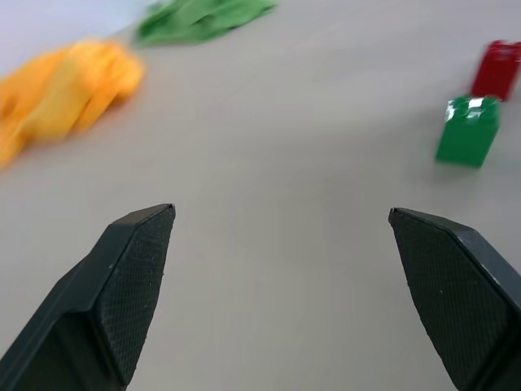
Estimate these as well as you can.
Find the real distance, not the image one, between the red cube near [496, 75] and the green cube near [470, 117]. Answer in centimetres. Answer: 9.5 cm
How big is the green cube near [470, 117] along its longest side (centimetres)? Answer: 4.9 cm
Which lies at a shorter distance from the camera: the red cube near [496, 75] or the green cube near [470, 117]? Answer: the green cube
